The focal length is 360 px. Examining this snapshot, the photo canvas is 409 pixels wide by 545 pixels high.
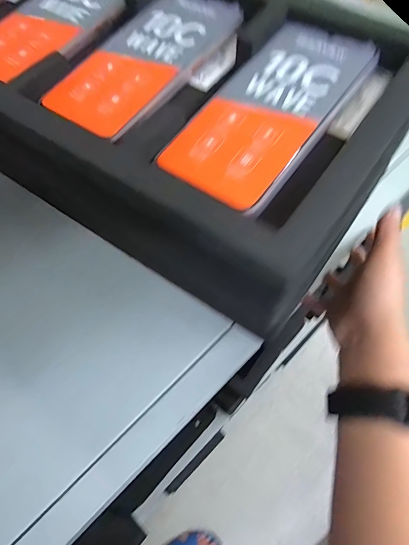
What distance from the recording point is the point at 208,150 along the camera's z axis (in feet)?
0.763

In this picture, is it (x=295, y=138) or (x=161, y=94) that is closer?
(x=295, y=138)

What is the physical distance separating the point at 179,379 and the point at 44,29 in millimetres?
333

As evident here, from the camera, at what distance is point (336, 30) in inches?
10.70

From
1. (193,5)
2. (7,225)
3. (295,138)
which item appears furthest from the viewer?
(7,225)

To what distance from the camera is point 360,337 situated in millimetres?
272

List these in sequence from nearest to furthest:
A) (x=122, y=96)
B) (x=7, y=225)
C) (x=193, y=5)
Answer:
(x=122, y=96)
(x=193, y=5)
(x=7, y=225)

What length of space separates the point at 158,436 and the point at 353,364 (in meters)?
0.182

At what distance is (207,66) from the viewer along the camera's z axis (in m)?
0.283

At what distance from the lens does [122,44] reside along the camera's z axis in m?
0.287

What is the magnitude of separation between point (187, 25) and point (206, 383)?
1.020ft

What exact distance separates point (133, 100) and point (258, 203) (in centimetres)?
12.5

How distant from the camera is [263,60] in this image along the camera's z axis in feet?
0.867

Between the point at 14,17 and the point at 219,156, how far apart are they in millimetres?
241

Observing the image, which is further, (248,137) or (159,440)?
(159,440)

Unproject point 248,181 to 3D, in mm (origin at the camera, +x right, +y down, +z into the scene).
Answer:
(27, -55, 218)

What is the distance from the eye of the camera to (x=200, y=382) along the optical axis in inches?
13.43

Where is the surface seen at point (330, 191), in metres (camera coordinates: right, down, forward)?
(0.094, -0.061, 0.271)

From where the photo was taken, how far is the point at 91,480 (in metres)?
0.308

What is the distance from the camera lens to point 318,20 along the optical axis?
276 mm

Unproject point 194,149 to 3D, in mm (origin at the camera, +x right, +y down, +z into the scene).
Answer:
(-7, -80, 233)

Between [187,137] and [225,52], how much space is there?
0.112m

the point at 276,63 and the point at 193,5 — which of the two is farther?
the point at 193,5
